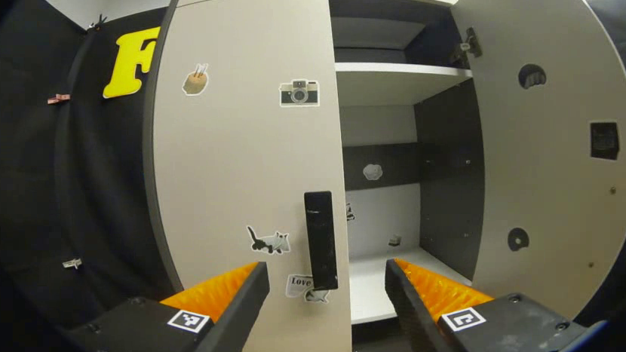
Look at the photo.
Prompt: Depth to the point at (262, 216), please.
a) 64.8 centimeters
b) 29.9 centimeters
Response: b) 29.9 centimeters

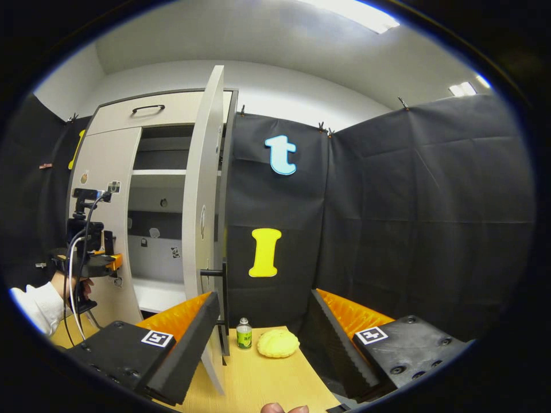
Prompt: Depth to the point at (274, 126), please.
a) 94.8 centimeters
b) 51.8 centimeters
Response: a) 94.8 centimeters

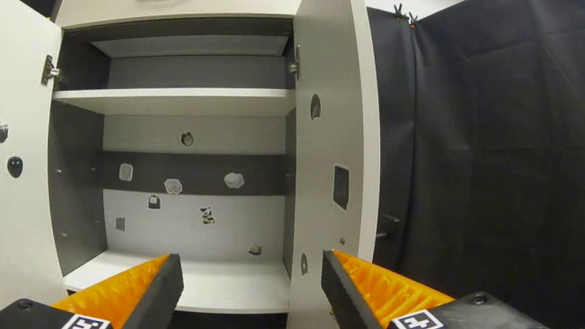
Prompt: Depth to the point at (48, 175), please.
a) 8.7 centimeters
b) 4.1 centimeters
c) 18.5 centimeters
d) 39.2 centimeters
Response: d) 39.2 centimeters

